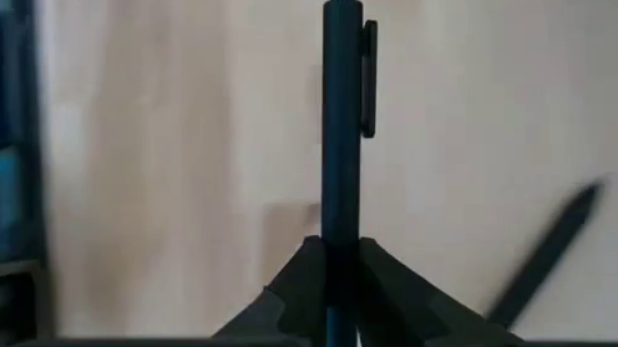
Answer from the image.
The spot at pixel (206, 220) lies at roughly 7.2 inches from the camera.
In the real scene, the spot at pixel (92, 323) and the spot at pixel (604, 86) are separated by 9.7 inches, point to point.
The z-distance from the camera to the spot at pixel (92, 323) is 7.3 inches.
The spot at pixel (552, 302) sits 6.4 inches from the camera.
